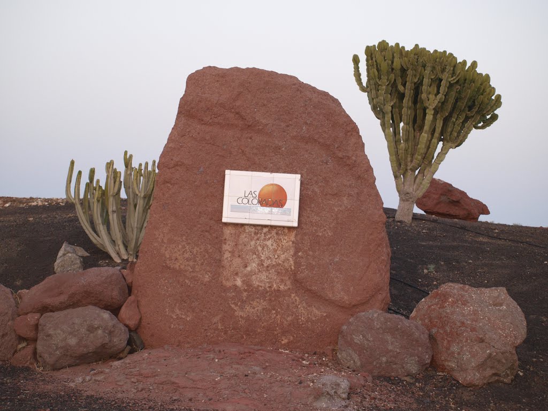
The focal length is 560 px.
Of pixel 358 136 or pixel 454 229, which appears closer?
pixel 358 136

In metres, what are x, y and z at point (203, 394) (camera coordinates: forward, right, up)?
(4.45, -0.56, -1.50)

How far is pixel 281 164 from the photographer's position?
5594 millimetres

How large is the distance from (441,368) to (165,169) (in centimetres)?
327

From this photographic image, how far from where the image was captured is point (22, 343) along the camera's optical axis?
17.9 ft

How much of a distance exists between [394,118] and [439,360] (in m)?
6.40

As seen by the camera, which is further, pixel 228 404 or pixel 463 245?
pixel 463 245

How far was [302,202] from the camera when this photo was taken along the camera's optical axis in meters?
5.58

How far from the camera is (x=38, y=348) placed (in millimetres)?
5180

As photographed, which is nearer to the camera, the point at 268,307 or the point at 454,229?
the point at 268,307

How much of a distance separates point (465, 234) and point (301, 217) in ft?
19.7

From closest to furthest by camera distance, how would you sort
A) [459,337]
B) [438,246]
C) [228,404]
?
1. [228,404]
2. [459,337]
3. [438,246]

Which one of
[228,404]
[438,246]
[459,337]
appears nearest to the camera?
[228,404]

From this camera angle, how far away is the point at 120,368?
4.99 meters

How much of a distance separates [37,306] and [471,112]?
8.46m

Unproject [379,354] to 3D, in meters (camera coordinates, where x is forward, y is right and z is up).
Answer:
(5.07, 0.96, -1.35)

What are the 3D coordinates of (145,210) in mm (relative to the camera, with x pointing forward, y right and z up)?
(8055, -1850, -73)

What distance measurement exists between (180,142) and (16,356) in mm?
2569

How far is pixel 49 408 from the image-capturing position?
4.09 metres

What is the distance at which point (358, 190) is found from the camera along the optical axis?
222 inches

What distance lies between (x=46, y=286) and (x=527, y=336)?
5.52 m

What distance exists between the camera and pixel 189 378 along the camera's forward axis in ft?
15.6

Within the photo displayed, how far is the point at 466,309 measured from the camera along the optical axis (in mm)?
5336
